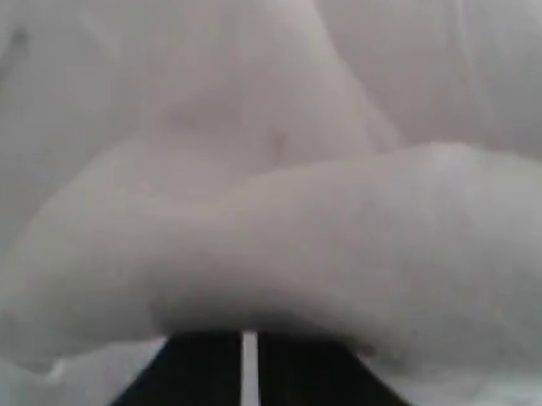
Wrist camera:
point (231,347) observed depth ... 9.0 centimeters.
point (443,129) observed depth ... 14.8 centimeters.
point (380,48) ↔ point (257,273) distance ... 6.9 centimeters.
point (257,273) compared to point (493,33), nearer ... Point (257,273).
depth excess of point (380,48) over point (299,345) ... 6.1 centimeters.
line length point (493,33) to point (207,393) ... 11.2 centimeters.
